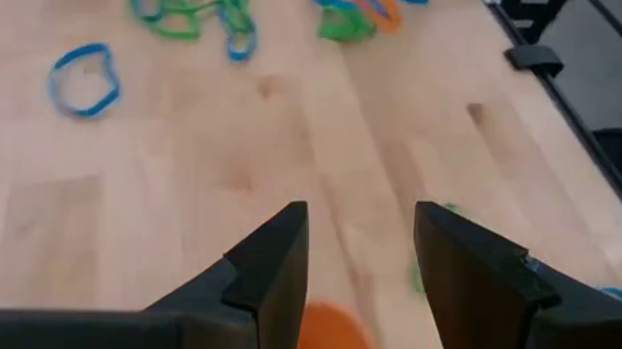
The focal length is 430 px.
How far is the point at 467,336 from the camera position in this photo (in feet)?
0.26

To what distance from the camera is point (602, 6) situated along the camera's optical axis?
6.863 feet

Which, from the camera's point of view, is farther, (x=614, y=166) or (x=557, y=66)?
(x=557, y=66)

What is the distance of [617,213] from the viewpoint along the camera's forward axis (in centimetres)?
32.0

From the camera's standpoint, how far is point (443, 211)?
3.85 inches

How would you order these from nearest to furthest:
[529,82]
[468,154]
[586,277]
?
[586,277], [468,154], [529,82]

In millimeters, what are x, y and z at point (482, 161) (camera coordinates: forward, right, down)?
(328, 132, -10)

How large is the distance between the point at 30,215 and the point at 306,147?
0.17m

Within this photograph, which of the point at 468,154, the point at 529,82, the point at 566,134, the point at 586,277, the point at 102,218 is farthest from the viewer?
the point at 529,82

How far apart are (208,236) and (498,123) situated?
248 mm

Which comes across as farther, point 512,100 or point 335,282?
point 512,100

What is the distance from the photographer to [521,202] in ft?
1.02

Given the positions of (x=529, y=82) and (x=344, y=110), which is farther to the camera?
(x=529, y=82)

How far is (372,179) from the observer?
11.95 inches

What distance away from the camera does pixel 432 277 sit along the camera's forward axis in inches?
3.74

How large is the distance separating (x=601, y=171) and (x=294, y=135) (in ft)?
0.82

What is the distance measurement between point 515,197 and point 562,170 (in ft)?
0.19

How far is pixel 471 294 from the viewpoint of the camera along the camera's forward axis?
0.252 feet

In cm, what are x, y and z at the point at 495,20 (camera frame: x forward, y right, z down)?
(43.7, 19.3, -16.1)

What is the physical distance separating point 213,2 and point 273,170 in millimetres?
181

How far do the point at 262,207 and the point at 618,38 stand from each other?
2.33 meters

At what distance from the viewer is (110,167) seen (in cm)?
27.8

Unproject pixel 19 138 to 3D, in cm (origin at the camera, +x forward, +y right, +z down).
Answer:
(27.9, -18.6, -2.3)
